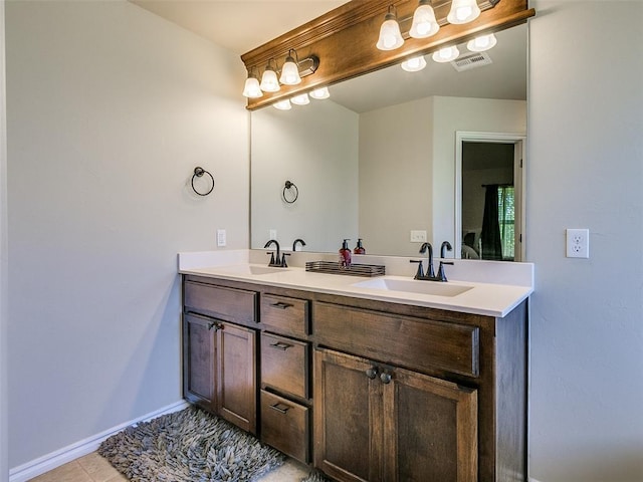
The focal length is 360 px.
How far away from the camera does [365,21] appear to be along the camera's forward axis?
1927 mm

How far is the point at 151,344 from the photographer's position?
2.09 m

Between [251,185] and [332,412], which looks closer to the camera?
[332,412]

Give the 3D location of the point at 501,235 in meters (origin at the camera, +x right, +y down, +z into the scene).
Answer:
(0.80, -0.02, 1.59)

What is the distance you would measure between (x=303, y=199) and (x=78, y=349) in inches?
59.4

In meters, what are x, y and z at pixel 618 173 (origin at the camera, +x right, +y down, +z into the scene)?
(1.08, -0.25, 1.30)

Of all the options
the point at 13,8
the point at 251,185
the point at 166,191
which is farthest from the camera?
the point at 251,185

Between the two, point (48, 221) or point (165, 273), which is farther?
point (165, 273)

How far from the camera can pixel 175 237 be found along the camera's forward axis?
219cm

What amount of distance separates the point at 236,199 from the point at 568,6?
6.67ft

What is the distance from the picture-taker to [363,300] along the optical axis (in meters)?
1.37

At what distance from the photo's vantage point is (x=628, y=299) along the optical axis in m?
1.29

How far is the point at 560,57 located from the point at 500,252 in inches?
31.7

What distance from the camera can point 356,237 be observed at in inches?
82.4

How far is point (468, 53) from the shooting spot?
166 centimetres

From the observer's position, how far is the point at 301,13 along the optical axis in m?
2.02

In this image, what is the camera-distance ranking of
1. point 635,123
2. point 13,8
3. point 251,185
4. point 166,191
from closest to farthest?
point 635,123, point 13,8, point 166,191, point 251,185

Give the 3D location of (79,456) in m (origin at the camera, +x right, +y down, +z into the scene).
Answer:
(-1.20, 1.07, 1.77)

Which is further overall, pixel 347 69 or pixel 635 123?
pixel 347 69

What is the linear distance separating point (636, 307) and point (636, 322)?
54 millimetres

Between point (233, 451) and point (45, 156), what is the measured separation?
1.66 metres

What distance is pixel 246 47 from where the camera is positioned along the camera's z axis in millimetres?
2420

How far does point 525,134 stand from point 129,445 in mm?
2380
